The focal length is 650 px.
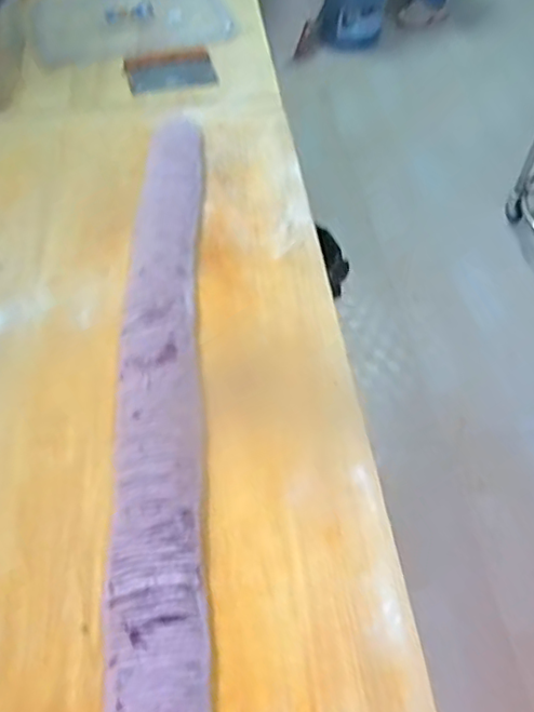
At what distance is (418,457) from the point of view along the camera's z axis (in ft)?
5.00

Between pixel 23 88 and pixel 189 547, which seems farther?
pixel 23 88

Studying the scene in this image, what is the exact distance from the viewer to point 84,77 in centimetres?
104.7

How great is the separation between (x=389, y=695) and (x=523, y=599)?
95.7cm

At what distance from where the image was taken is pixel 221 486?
0.59m

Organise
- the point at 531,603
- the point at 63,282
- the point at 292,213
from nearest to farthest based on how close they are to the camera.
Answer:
the point at 63,282 < the point at 292,213 < the point at 531,603

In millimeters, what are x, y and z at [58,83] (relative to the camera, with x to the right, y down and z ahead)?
(-334, -438, 1025)

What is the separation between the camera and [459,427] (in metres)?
1.59

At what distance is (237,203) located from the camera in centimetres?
86.4

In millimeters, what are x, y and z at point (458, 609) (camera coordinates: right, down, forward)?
(373, 494, 1291)

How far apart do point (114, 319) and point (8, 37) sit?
575mm

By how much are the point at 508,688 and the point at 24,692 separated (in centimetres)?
101.2

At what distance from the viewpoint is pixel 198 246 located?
80.2cm

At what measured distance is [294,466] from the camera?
61.1cm

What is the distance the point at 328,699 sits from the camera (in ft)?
1.62

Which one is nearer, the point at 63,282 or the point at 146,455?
the point at 146,455

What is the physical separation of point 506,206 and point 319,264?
153.2 centimetres

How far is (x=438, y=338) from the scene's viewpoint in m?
1.76

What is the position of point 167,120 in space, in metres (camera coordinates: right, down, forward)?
(-0.152, -0.359, 0.978)

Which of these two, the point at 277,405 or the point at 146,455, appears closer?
the point at 146,455

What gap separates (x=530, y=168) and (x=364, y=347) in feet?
2.77

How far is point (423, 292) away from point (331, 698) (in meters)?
1.48

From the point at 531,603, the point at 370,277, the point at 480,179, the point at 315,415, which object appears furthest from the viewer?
the point at 480,179
